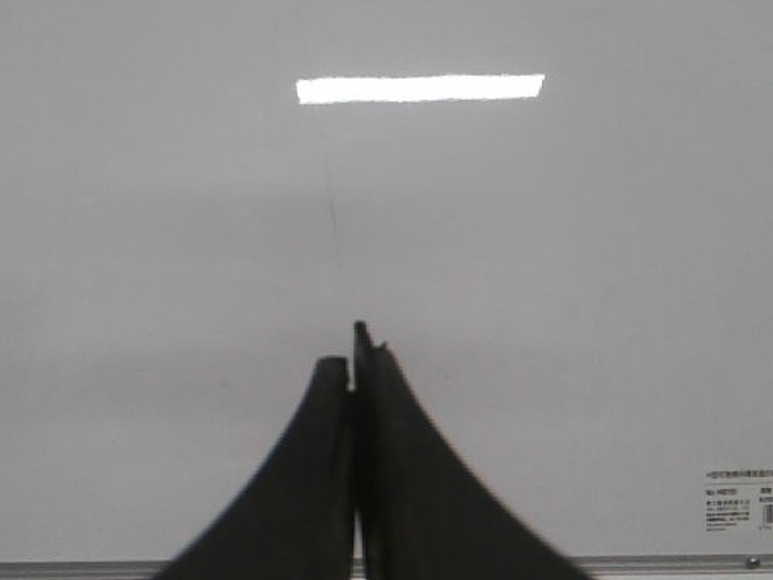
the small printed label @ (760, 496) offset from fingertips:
Right by 17 cm, then down by 16 cm, then forward by 16 cm.
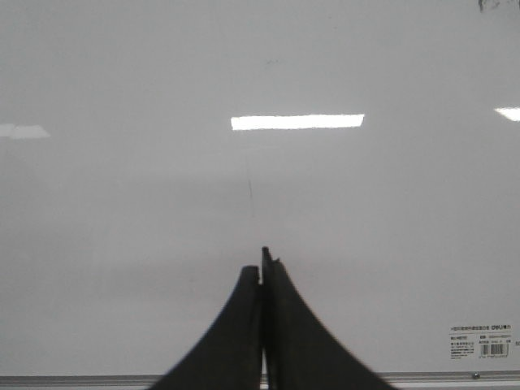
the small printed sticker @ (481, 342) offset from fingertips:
Right by 18 cm, then down by 16 cm, then forward by 16 cm.
